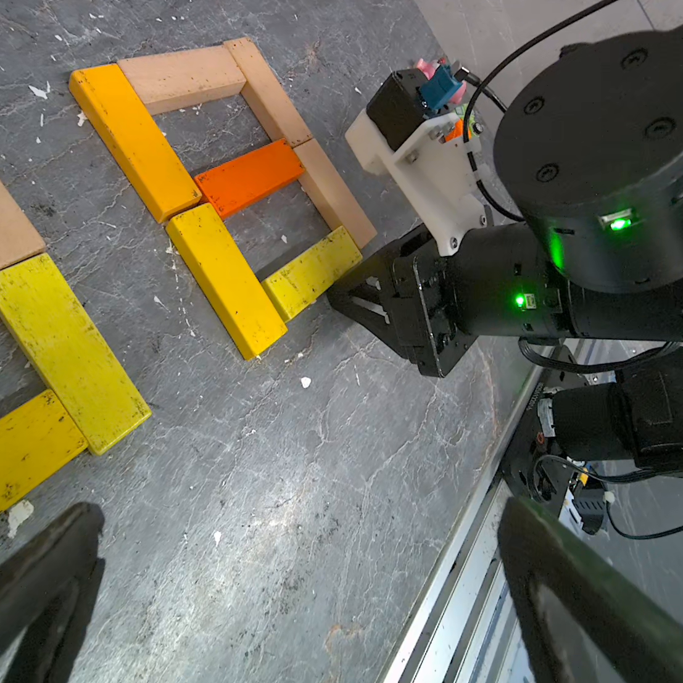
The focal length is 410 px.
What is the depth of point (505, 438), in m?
0.37
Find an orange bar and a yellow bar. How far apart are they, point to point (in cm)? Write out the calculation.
Orange bar: at (257, 173), depth ≈ 28.8 cm
Yellow bar: at (31, 294), depth ≈ 18.8 cm
Gap in the image plane ≈ 12.1 cm
Depth gap = 28.8 − 18.8 = 10.0 cm
Distance = √(gap in the image plane² + depth gap²) = √(12.1² + 10.0²) = 15.7 cm
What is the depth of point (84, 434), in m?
0.18
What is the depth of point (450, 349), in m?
0.23
